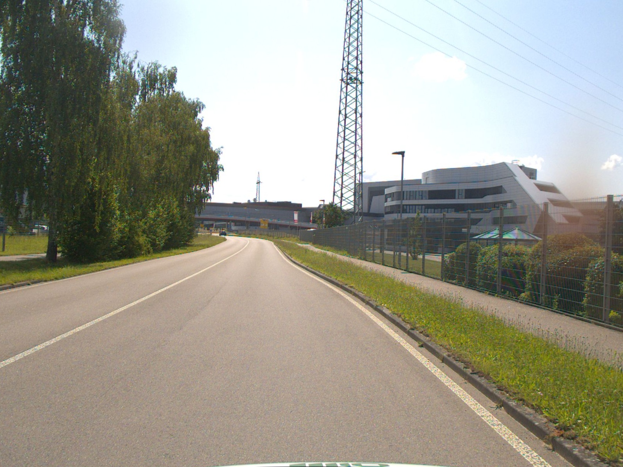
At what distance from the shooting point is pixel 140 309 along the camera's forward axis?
1259 cm

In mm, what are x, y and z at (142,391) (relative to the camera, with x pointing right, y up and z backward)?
(-1640, -1468, -6104)

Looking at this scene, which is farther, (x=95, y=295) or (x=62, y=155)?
(x=62, y=155)

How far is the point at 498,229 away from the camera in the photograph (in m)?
15.8

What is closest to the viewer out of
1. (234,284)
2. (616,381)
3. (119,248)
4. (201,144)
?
(616,381)

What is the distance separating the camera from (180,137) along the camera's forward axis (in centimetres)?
4751

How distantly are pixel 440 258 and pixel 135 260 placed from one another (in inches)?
668

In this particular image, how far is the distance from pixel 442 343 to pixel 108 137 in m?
22.6

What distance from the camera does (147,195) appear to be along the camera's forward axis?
1830 inches

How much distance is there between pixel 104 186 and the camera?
27.6 m

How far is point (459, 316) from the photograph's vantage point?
32.8 ft

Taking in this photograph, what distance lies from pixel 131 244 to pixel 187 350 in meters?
27.5

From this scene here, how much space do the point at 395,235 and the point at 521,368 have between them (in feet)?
71.9

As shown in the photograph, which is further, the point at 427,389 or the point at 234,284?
the point at 234,284

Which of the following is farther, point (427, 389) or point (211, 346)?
point (211, 346)

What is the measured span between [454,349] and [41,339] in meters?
5.76

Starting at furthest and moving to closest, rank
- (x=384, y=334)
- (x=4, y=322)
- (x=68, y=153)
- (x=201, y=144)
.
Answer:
(x=201, y=144) > (x=68, y=153) > (x=4, y=322) > (x=384, y=334)

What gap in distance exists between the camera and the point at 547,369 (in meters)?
6.30

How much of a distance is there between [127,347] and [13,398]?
2594mm

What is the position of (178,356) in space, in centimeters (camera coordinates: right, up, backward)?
(-166, -146, -785)

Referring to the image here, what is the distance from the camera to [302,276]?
22.3 metres

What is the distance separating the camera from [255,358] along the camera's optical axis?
7.78m

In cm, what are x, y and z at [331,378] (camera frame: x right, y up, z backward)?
(22, -147, -670)
